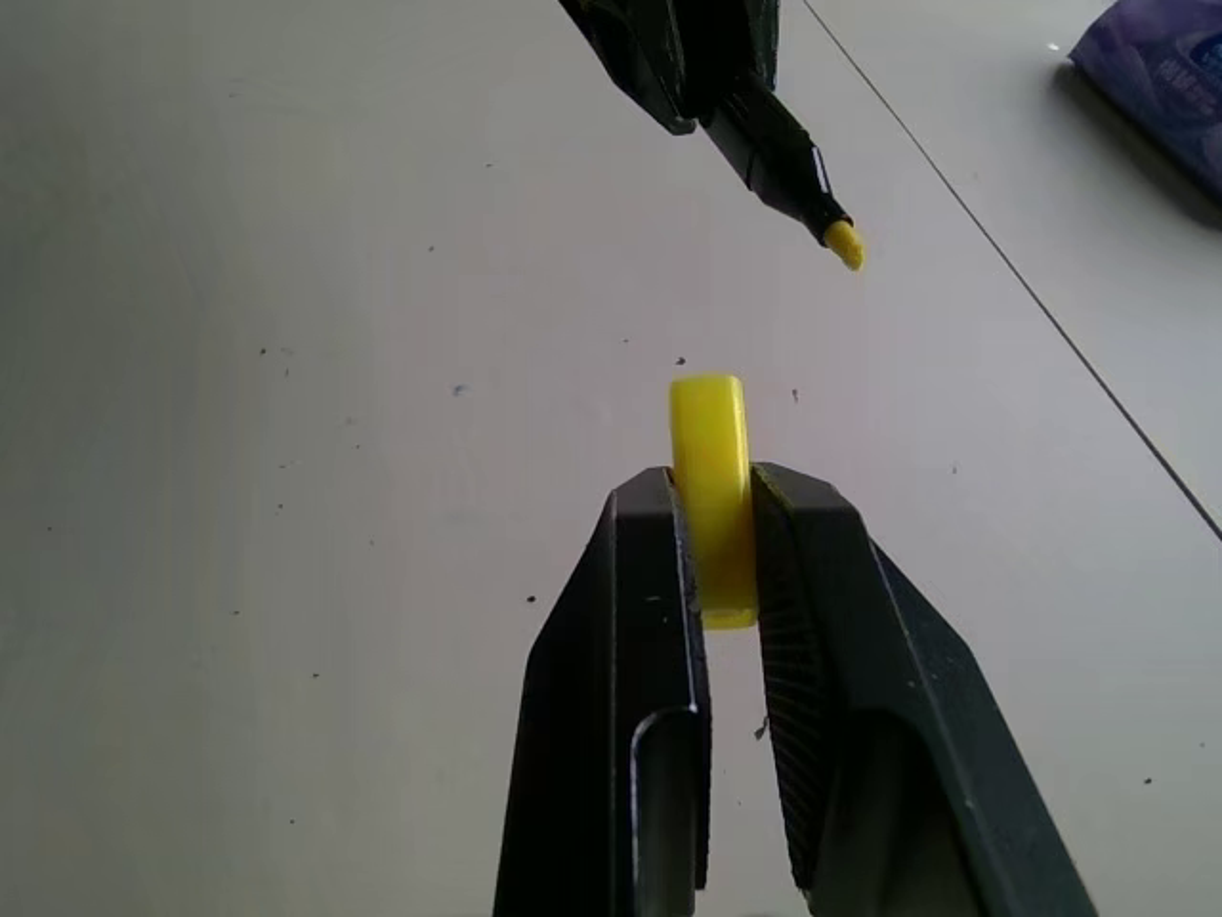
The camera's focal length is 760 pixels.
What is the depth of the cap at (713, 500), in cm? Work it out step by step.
True size ≈ 3.3 cm
Edge pixels: (705, 373), (723, 628)
Size in pixels = √((723 - 705)² + (628 - 373)²) = 256 px
Depth = focal length × true size / size in pixels = 760 × 3.3 / 256 = 9.8 cm
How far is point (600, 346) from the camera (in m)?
0.241
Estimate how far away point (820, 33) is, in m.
0.382
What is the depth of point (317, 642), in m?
0.179
